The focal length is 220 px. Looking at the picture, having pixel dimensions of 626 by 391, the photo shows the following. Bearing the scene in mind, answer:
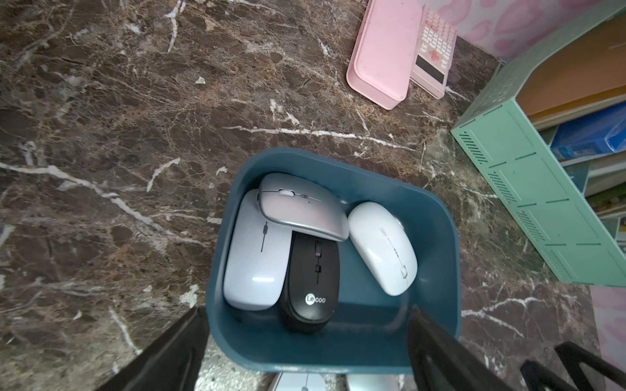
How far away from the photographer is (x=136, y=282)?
0.635ft

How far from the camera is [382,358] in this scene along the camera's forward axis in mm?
205

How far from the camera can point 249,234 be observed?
208 mm

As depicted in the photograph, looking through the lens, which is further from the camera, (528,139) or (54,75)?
(528,139)

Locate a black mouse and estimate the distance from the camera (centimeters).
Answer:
(311,281), 21.3 centimeters

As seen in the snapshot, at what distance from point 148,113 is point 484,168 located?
0.479m

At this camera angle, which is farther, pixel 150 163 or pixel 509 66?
pixel 509 66

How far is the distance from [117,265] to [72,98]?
0.503 feet

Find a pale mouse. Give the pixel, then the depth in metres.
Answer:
(254, 257), 0.203 metres

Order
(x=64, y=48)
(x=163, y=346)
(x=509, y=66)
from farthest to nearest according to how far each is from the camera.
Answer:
(x=509, y=66) → (x=64, y=48) → (x=163, y=346)

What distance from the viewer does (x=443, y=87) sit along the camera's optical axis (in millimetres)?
368

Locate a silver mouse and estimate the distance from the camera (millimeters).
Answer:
(301, 209), 211 millimeters

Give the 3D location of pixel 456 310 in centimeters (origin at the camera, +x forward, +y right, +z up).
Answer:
(22.3, 15.4, -11.0)

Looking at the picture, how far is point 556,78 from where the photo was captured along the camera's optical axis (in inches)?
11.80

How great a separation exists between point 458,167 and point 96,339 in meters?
0.482

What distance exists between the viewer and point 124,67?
0.226 meters

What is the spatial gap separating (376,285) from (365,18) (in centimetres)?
36.1

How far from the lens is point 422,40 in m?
0.371

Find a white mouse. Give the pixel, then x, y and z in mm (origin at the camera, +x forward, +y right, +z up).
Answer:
(382, 247), at (246, 87, -55)

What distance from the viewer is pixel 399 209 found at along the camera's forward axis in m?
0.273

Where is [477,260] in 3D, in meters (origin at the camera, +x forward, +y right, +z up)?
(0.332, 0.261, -0.094)
